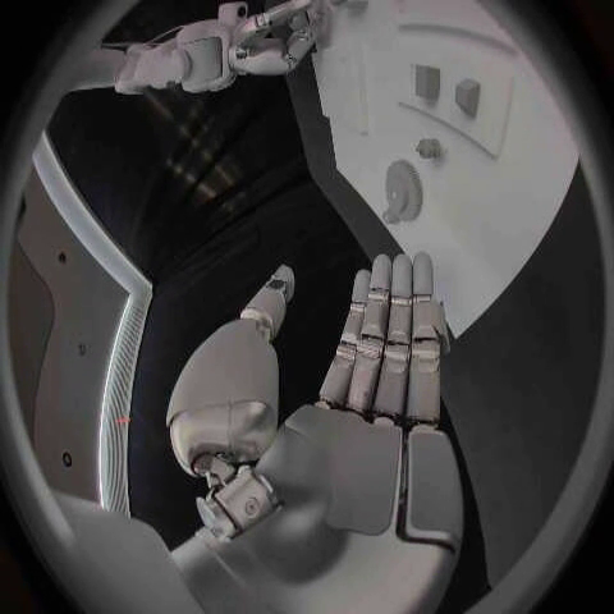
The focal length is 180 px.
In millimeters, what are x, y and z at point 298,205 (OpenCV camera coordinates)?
(-75, -531, 1053)

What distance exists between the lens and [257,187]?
1.062 metres

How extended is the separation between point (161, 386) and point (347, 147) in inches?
52.72

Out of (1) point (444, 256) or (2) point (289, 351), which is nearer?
(1) point (444, 256)

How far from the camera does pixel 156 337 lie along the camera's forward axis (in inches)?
39.71

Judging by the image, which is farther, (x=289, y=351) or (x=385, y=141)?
(x=289, y=351)

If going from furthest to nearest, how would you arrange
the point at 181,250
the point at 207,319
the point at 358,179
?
the point at 181,250 → the point at 207,319 → the point at 358,179

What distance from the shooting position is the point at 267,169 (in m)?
0.998

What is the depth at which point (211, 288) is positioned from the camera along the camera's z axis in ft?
3.278

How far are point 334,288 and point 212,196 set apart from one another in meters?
0.994

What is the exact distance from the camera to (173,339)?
37.33 inches

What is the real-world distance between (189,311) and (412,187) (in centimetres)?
123.0

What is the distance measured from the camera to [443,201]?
0.129m

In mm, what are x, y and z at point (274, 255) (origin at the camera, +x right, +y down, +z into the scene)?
(-201, -239, 953)

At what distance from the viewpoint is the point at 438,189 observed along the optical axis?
0.130m

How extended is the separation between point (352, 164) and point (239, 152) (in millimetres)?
976

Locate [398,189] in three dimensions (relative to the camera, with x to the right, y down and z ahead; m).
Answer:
(0.101, -0.109, 0.169)

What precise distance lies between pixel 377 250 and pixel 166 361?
1274 mm

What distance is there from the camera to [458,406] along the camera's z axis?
220 mm

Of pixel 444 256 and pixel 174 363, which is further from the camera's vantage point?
pixel 174 363

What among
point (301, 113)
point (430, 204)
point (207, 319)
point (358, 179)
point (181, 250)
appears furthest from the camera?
point (181, 250)

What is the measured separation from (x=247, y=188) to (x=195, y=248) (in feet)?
2.013

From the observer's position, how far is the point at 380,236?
303 mm
